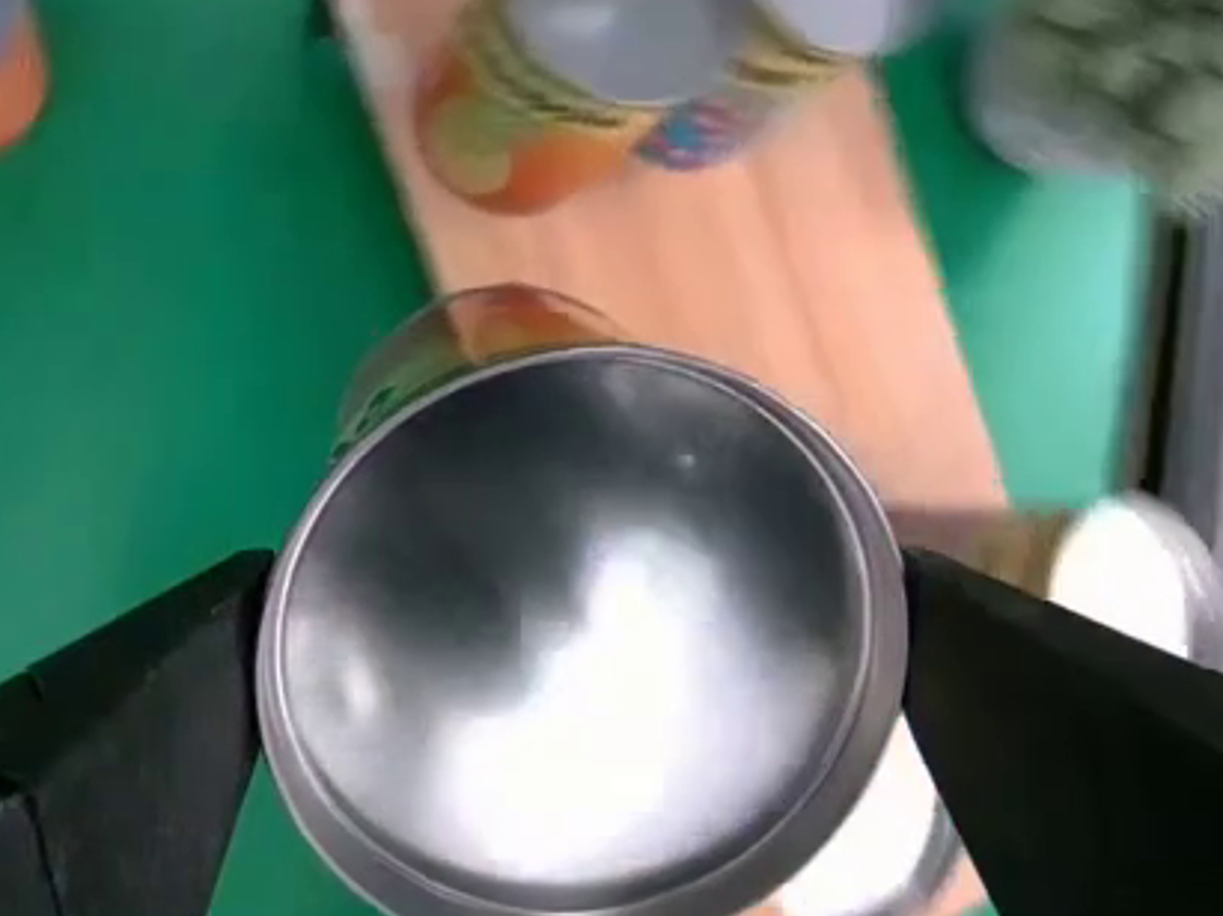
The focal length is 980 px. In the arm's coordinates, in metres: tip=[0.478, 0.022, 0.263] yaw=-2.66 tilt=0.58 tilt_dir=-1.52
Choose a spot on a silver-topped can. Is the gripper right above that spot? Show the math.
Silver-topped can: pixel (581, 649)
Going straight down, the gripper lands at: (606, 605)
Offset right in the image ≈ -0.004 m
Offset up in the image ≈ -0.005 m
Image right, in the arm's axes = (cos(yaw), sin(yaw)) = (cos(-2.66), sin(-2.66)) = (-0.886, -0.463)
Image up, in the arm's axes = (-sin(yaw), cos(yaw)) = (0.463, -0.886)
Move = offset right × image right + offset up × image up = -0.004 × (-0.886, -0.463) + (-0.005) × (0.463, -0.886) = (0.001, 0.006) m
Target = tip + move = (0.478, 0.022) + (0.001, 0.006) = (0.479, 0.028) m
Distance to move = √(0.001² + 0.006²) = 0.006 m
Lined up (within 0.02 m)? 0.006 < 0.02, so yes
